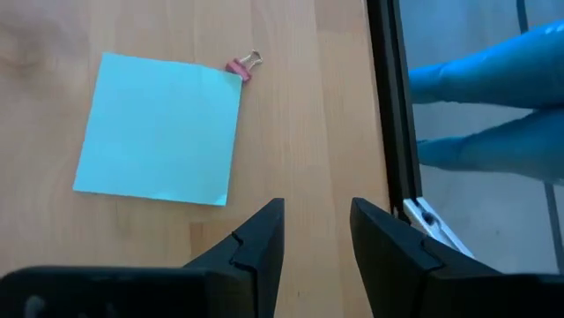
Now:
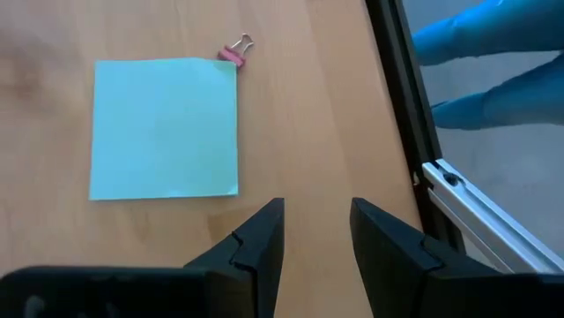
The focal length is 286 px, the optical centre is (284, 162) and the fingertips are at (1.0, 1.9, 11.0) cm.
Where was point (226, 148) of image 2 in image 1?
[221, 158]
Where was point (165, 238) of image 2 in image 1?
[145, 241]
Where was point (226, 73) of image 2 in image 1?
[231, 85]
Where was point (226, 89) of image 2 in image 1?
[229, 101]
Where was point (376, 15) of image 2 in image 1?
[378, 48]
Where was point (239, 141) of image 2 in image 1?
[234, 154]
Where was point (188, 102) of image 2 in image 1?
[189, 108]
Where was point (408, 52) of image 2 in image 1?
[403, 86]
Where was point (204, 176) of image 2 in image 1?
[195, 182]
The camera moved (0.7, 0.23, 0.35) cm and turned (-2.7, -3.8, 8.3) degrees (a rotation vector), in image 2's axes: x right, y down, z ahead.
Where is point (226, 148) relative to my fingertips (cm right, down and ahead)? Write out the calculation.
Same point in image 1: (221, 158)
Lens distortion: small
Without the rotation = (221, 158) rotated by (2.7, 3.8, -8.3) degrees = (240, 152)
Parallax in x = 240 - 226 = 14 px
Pixels from centre = 240 - 284 = -44 px
Depth = (focal length × move right - pixels from centre × move ahead) / parallax = (286 × 0.7 - (-44) × 0.35) / 14 = (200.2 - (-15.4)) / 14 = 215.6 / 14 = 15.4 cm
Right of the camera = (x - centre x) × depth / focal length = (226 - 284) × 15.4 / 286 = -3.1 cm
Down from the camera = (y - centre y) × depth / focal length = (148 - 162) × 15.4 / 286 = -0.8 cm
From the fingertips = (right, down, depth) - fingertips = (-3.1, -0.8, 15.4) - (1.0, 1.9, 11.0) = (-4.1, -2.7, 4.4) cm
Between the fingers? no
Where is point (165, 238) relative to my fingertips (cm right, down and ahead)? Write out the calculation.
Same point in image 1: (145, 241)
Lens distortion: small
Without the rotation = (145, 241) rotated by (2.7, 3.8, -8.3) degrees = (181, 242)
Parallax in x = 181 - 165 = 16 px
Pixels from centre = 181 - 284 = -103 px
Depth = (focal length × move right - pixels from centre × move ahead) / parallax = (286 × 0.7 - (-103) × 0.35) / 16 = (200.2 - (-36.05)) / 16 = 236.25 / 16 = 14.8 cm
Right of the camera = (x - centre x) × depth / focal length = (165 - 284) × 14.8 / 286 = -6.2 cm
Down from the camera = (y - centre y) × depth / focal length = (238 - 162) × 14.8 / 286 = 3.9 cm
From the fingertips = (right, down, depth) - fingertips = (-6.2, 3.9, 14.8) - (1.0, 1.9, 11.0) = (-7.2, 2.0, 3.8) cm
Between the fingers? no
